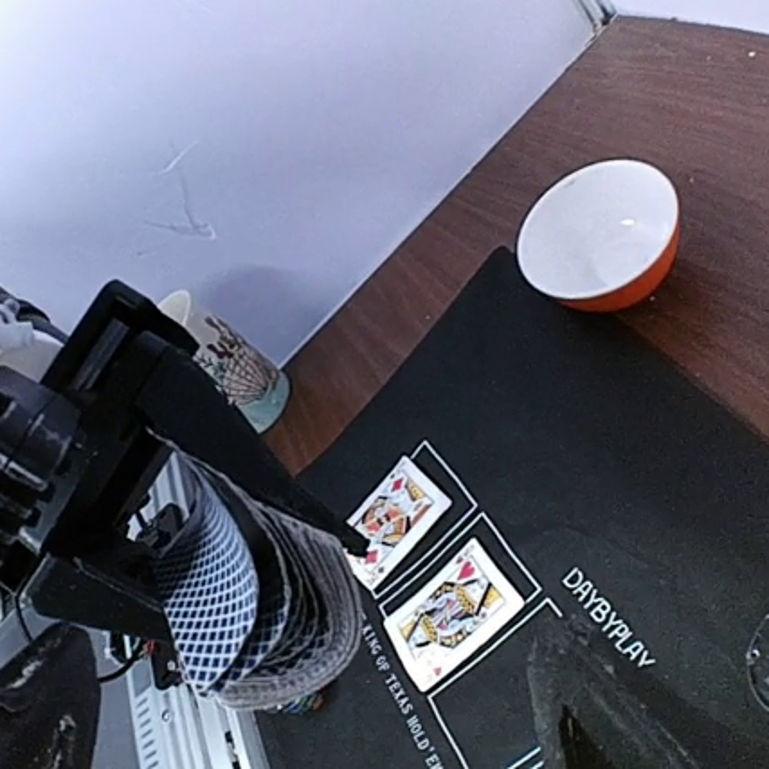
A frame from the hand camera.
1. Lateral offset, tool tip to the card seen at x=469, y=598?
Estimate: 9.8 cm to the right.
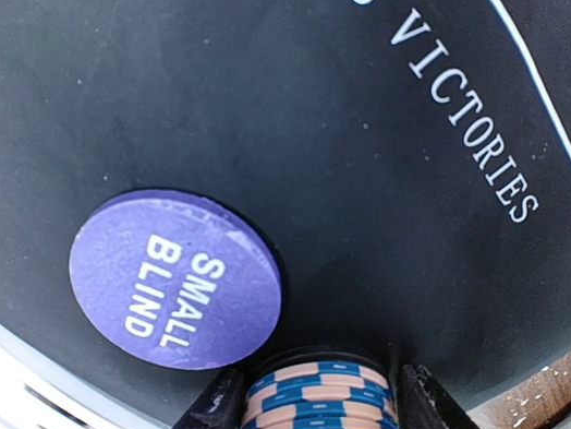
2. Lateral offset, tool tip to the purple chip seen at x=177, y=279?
Estimate: 2.9 cm to the left.
